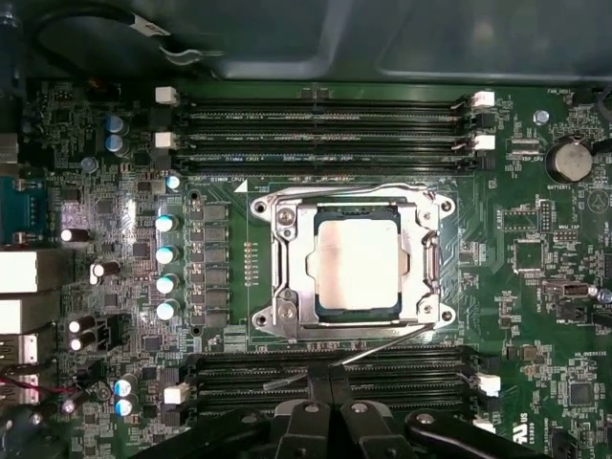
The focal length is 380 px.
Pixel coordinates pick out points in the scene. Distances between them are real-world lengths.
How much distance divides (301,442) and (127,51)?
161mm

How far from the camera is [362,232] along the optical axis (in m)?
0.18

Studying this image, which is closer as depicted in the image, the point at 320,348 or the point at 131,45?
the point at 131,45

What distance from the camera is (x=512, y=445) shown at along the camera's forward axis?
0.09m

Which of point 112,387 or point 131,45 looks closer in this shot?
point 131,45

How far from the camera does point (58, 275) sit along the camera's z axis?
171 millimetres

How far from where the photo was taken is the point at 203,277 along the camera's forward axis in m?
0.18

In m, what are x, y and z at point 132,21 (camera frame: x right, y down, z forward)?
(-0.062, -0.077, 0.136)

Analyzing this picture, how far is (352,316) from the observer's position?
0.19 m

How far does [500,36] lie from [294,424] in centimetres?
16.2

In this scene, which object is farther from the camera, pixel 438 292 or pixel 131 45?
pixel 438 292

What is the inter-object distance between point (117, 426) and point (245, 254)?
0.343 feet

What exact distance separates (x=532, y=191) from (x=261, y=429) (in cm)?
17.8

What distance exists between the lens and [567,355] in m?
0.20

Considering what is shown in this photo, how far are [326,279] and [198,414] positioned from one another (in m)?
0.09

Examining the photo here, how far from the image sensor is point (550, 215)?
0.20 m

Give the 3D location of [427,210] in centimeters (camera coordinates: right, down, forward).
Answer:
(6.1, -1.1, 18.8)

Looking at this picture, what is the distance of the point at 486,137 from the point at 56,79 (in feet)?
0.68

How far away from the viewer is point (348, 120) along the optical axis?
0.617 ft

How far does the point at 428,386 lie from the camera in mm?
189

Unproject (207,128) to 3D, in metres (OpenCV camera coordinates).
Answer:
(-0.046, -0.050, 0.181)
